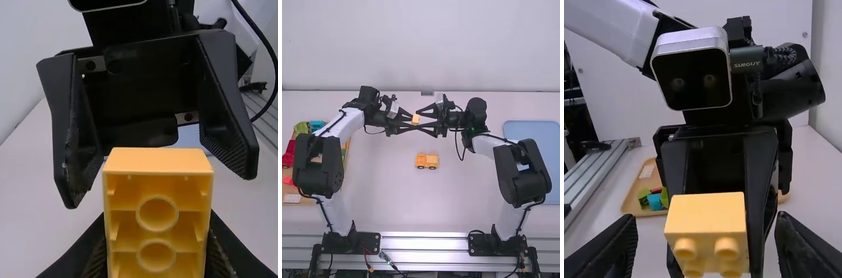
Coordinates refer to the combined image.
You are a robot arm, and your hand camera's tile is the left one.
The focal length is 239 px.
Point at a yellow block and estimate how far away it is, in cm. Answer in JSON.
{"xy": [158, 163], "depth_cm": 7.2}
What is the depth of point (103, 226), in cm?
7.5
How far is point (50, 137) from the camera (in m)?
0.637
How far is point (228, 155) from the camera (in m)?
0.101
